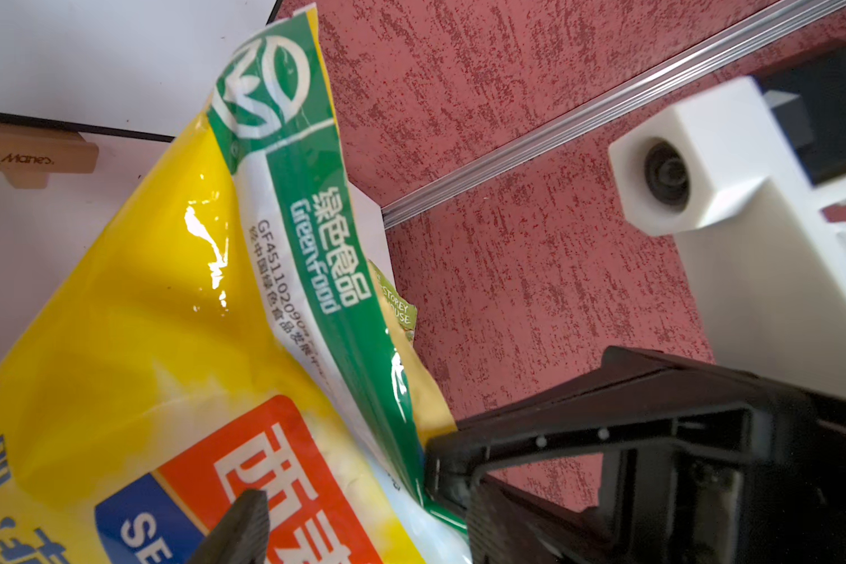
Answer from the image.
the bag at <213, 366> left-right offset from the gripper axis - left 4 centimeters
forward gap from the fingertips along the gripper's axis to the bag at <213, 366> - 2 centimeters
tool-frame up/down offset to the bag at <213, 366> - up 2 centimeters
